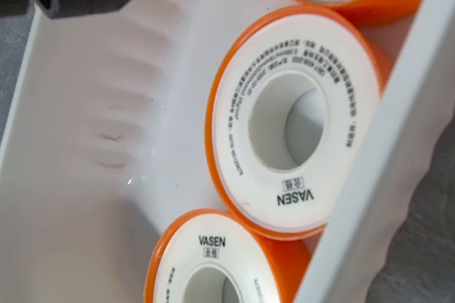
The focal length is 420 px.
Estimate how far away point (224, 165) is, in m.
0.15
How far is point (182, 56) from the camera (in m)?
0.21
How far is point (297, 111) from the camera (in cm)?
15.2
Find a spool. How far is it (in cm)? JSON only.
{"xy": [300, 78], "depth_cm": 14.2}
